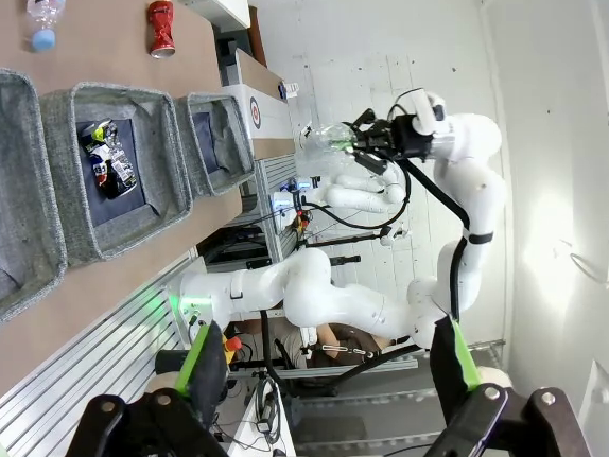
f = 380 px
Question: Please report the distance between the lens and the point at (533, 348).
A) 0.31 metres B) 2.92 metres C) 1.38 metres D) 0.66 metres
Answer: B)

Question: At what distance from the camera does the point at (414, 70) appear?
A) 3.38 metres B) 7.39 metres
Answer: A)

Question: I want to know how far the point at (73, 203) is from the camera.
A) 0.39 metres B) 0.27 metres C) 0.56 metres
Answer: A)

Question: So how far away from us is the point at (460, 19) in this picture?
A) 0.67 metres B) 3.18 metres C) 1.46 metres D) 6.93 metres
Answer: B)

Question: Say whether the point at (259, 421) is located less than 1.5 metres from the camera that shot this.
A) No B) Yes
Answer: B)

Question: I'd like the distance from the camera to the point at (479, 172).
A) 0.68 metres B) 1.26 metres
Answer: A)

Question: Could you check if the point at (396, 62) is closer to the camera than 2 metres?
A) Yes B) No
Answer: B)

